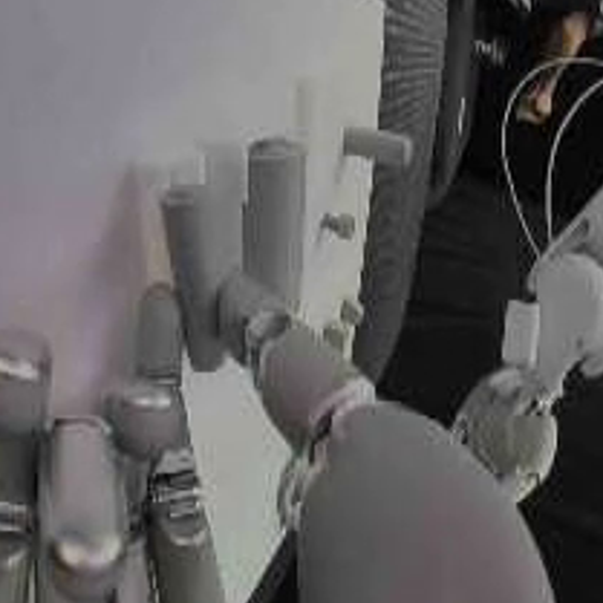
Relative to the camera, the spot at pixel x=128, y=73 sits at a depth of 4.0 inches.
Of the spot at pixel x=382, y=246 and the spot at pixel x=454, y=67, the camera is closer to the spot at pixel x=382, y=246.
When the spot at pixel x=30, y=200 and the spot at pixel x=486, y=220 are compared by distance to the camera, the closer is the spot at pixel x=30, y=200.
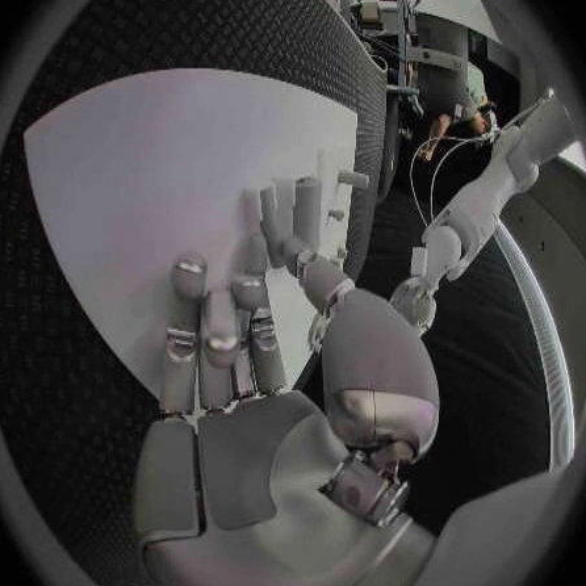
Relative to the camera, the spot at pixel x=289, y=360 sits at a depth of 11.1 inches.
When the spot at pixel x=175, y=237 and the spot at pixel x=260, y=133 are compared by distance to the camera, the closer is the spot at pixel x=175, y=237.
